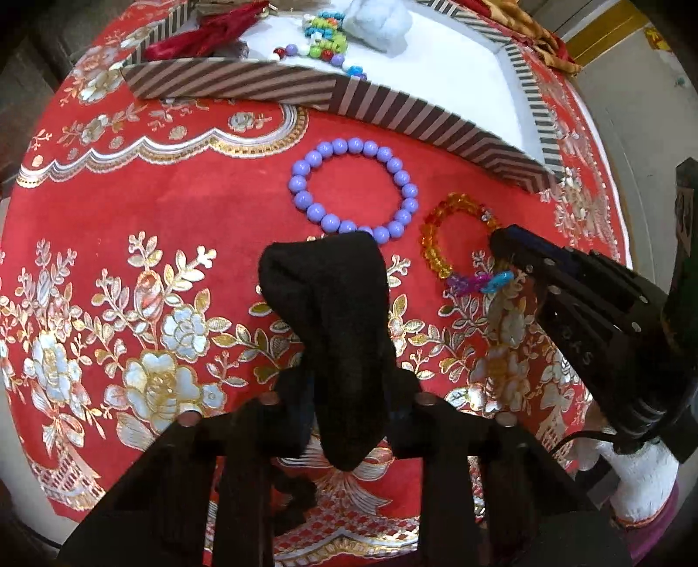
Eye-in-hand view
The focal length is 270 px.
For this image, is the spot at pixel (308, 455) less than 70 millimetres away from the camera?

No.

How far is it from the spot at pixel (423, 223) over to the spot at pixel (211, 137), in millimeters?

Approximately 137 millimetres.

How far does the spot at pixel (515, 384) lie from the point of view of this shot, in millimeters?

Approximately 161 millimetres.

